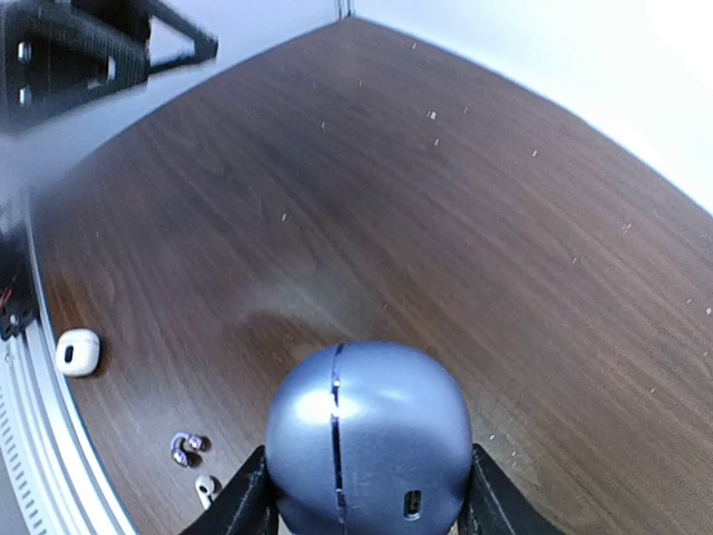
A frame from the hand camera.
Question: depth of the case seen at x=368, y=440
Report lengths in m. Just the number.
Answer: 0.067

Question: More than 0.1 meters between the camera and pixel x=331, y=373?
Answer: no

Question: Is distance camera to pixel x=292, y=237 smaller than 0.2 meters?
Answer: no

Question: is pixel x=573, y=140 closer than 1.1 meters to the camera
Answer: yes

